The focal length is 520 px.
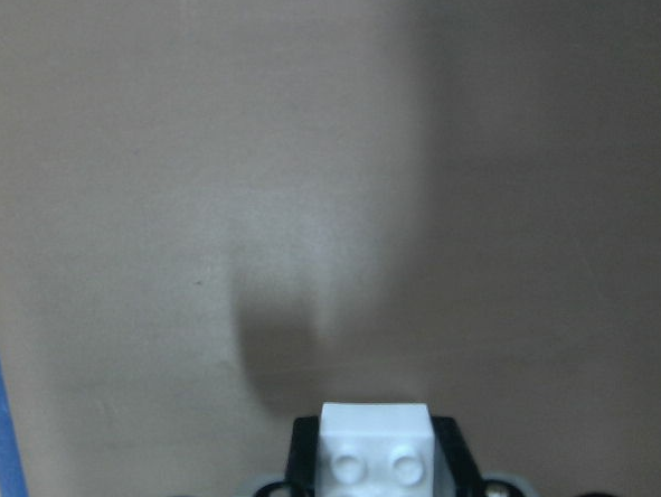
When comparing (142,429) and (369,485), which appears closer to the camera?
(369,485)

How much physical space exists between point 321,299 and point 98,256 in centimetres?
7.9

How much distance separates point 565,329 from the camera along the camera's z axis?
0.564 feet

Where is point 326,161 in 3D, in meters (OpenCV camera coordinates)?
(-0.001, -0.029, 0.171)

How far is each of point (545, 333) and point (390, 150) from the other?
8.0 centimetres

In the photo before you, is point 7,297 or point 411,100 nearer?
point 411,100

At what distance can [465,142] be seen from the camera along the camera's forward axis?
0.543 feet

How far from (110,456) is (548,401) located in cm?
15.9

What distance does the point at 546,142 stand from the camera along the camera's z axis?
0.538ft

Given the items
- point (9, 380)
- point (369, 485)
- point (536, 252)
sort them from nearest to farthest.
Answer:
point (369, 485), point (536, 252), point (9, 380)

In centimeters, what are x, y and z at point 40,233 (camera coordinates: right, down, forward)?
(-10.1, -0.5, 18.2)

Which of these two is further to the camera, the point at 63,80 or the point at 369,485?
the point at 63,80

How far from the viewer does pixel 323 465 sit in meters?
0.148

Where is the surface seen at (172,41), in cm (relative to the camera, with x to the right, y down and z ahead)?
(-5.1, -6.7, 16.9)

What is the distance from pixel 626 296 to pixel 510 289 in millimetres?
38

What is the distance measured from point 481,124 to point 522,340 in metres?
0.073

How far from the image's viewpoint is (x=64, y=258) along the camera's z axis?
7.21 inches

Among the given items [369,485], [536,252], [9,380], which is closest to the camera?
[369,485]

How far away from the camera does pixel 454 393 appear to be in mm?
178

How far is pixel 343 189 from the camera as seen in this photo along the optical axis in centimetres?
17.1

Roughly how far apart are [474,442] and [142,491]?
12.4 centimetres

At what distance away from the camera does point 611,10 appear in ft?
0.512

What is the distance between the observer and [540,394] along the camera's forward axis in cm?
17.6
